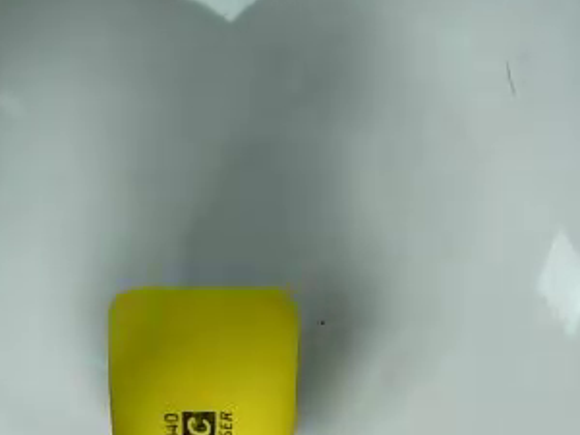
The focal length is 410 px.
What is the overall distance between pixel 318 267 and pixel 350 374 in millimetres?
43

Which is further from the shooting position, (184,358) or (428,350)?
(428,350)

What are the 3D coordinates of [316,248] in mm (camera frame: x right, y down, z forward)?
(10, 12, 155)

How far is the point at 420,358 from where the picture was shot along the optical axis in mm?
155

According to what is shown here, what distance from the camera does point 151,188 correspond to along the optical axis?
149 mm

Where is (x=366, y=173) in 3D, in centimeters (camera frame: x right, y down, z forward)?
(3.2, -1.9, 16.6)

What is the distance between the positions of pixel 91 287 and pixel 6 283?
1.47 inches

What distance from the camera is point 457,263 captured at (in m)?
0.166

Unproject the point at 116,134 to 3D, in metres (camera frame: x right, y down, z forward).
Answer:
(-0.067, -0.036, 0.151)

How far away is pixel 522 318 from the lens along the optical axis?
0.169 meters

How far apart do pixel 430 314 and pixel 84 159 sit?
153 millimetres

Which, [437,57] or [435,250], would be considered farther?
[437,57]

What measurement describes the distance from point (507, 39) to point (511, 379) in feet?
0.612

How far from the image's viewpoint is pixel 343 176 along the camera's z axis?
0.536 feet

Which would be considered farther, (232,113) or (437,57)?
(437,57)

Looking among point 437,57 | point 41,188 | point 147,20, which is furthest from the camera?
point 437,57

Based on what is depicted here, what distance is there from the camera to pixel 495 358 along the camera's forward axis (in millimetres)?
162

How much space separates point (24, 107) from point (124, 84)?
0.151 feet

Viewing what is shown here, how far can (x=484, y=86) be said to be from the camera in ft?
0.625

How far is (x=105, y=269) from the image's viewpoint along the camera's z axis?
139 mm

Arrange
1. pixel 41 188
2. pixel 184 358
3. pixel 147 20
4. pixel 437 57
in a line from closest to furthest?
pixel 184 358, pixel 41 188, pixel 147 20, pixel 437 57

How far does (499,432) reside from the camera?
15.6 centimetres

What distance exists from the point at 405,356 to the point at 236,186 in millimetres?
94
